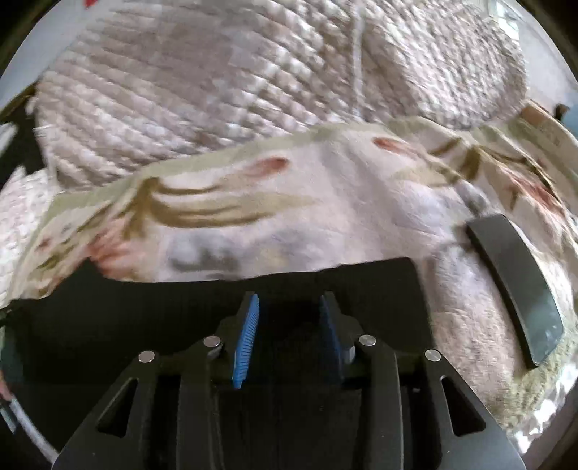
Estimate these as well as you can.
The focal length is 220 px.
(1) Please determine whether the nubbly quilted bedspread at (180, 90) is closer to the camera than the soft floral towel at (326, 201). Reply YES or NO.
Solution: NO
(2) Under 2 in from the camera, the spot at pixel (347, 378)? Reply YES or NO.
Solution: NO
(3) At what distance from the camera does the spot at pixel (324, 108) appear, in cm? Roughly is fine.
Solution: around 37 cm
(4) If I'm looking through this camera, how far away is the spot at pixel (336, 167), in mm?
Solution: around 263 mm
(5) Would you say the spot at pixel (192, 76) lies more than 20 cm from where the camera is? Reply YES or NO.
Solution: YES
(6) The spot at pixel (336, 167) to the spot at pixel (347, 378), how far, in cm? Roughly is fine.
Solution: around 25 cm
